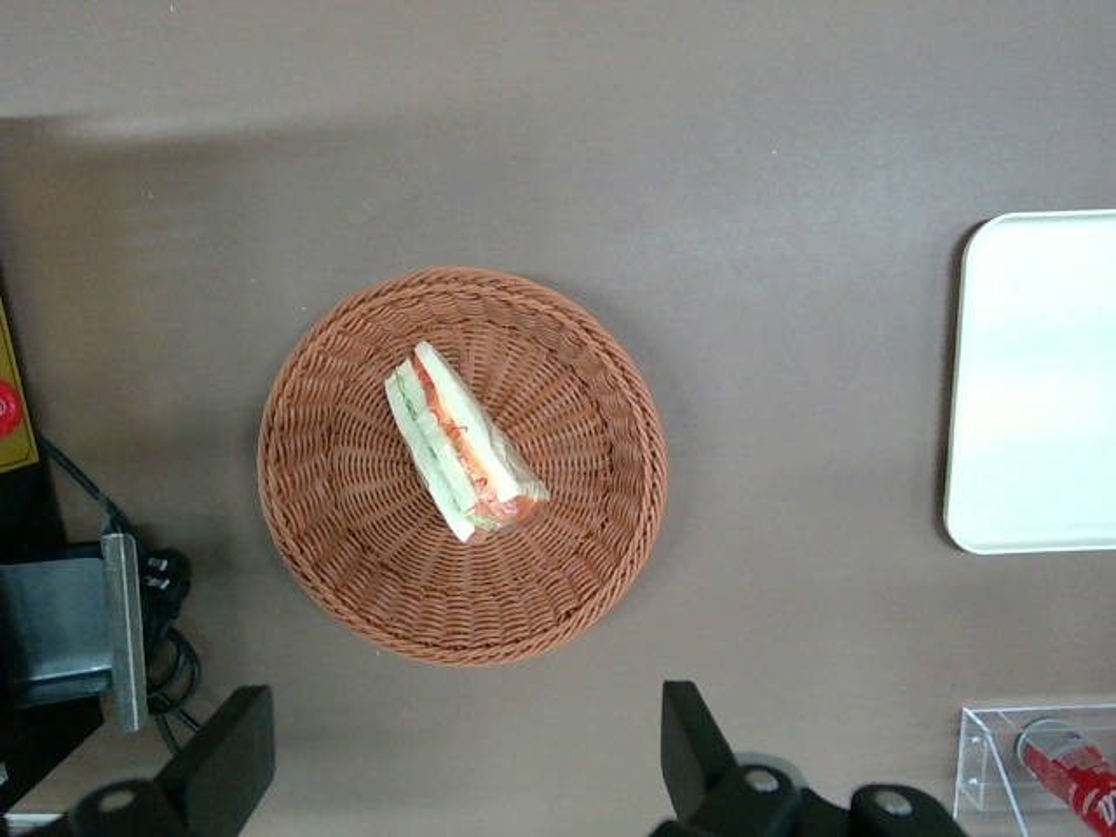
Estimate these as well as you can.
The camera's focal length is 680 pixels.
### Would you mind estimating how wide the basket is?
28.9 cm

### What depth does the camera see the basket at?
52.2 cm

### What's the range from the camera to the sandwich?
43.3 cm

